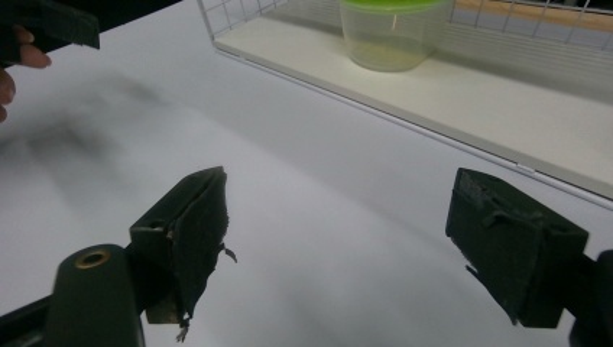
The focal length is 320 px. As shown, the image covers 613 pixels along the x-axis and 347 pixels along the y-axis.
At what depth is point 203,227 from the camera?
0.08 meters

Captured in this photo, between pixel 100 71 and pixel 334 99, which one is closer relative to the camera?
pixel 334 99

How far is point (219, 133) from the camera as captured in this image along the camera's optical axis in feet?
0.87

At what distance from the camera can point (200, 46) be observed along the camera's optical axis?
1.284 feet

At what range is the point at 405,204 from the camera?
19.5cm

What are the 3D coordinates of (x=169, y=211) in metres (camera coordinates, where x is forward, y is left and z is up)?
(0.070, 0.030, -0.009)

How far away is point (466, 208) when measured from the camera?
0.289 ft

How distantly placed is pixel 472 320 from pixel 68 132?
35.2cm

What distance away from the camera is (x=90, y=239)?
204mm

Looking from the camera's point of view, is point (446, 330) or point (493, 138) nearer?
point (446, 330)

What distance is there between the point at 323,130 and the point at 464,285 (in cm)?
14.7

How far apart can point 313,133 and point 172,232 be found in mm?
194

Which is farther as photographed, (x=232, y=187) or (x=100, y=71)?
(x=100, y=71)

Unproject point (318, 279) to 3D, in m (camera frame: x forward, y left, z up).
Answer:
(0.168, -0.007, -0.057)

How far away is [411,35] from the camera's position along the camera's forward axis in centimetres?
24.9

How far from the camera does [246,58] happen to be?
1.118 feet

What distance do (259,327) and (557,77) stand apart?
280mm
